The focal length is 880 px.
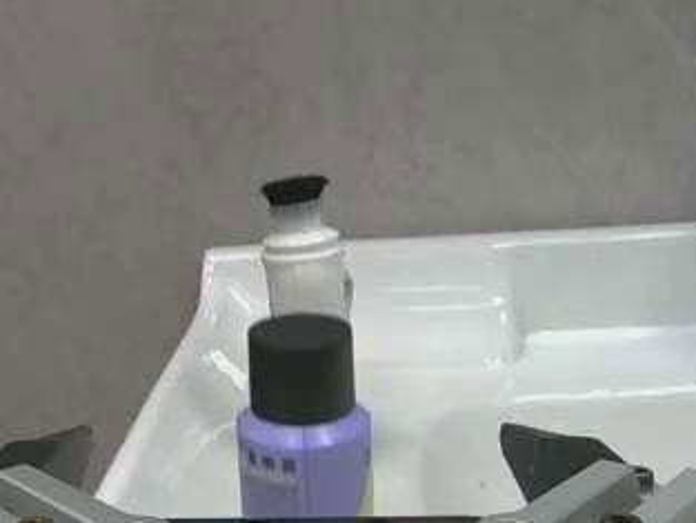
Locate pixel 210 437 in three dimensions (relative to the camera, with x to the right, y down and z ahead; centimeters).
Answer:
(-7.1, 9.0, 44.3)

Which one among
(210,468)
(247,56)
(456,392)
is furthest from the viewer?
(247,56)

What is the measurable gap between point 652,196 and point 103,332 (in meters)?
0.413

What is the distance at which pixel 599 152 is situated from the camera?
622mm

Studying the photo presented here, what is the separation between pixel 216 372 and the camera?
51.9cm

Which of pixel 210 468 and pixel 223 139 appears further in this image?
pixel 223 139

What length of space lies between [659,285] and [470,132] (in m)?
0.164

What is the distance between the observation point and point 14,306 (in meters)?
0.653

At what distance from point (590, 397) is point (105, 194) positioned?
360 millimetres

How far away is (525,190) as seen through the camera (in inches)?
24.72

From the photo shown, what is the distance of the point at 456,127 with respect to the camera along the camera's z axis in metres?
0.617

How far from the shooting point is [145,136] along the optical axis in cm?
61.9

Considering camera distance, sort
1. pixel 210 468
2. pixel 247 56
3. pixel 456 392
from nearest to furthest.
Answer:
pixel 210 468 → pixel 456 392 → pixel 247 56

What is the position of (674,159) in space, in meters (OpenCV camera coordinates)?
(0.223, -0.071, 0.624)

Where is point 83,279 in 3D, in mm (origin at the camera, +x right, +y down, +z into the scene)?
(-202, 13, 648)

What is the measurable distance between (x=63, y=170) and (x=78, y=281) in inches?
3.39

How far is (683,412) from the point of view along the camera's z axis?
530 millimetres

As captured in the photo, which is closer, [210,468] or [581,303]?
[210,468]

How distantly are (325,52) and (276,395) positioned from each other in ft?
1.275

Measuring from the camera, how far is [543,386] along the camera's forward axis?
54.3 cm

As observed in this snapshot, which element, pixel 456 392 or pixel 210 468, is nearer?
pixel 210 468

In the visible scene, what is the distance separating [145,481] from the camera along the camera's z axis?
36.9 centimetres

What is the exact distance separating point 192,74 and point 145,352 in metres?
0.215
